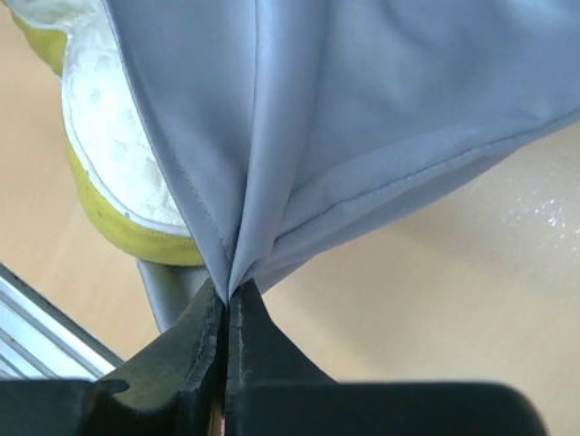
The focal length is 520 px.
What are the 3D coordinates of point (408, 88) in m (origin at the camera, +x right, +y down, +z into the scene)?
(0.045, -0.050, 0.204)

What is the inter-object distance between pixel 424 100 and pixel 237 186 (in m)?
0.10

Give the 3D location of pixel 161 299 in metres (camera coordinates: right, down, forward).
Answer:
(-0.044, 0.028, 0.174)

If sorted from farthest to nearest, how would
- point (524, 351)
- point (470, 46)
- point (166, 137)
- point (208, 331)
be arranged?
point (524, 351)
point (470, 46)
point (166, 137)
point (208, 331)

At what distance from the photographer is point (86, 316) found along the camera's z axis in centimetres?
41.3

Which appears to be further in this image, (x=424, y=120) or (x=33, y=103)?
(x=33, y=103)

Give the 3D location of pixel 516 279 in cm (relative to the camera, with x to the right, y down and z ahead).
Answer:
(14.2, 3.9, 33.7)

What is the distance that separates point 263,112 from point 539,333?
0.862 feet

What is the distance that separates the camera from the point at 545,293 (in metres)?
0.33

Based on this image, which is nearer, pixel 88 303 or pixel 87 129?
pixel 87 129

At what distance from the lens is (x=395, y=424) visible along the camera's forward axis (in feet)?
0.11

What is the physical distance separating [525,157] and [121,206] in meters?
0.27

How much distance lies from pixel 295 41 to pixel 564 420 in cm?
29.4

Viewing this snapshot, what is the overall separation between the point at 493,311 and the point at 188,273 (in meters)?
0.23

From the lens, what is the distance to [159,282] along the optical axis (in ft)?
0.58

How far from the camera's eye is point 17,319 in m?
0.43

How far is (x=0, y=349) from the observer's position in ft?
1.43

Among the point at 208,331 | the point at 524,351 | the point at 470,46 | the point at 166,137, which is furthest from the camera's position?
the point at 524,351

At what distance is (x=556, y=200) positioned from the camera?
1.086ft

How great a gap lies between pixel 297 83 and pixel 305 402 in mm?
149

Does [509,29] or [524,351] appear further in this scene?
[524,351]

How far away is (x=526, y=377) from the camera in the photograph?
1.106 feet

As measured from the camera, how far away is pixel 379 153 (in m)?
0.18
